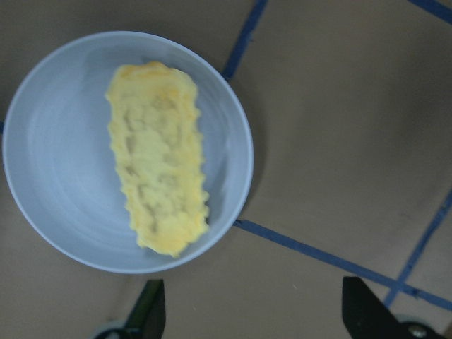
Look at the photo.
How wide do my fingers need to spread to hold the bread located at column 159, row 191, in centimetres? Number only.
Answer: 6.6
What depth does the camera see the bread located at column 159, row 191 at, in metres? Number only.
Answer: 0.249
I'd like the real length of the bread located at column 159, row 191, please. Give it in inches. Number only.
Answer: 6.0
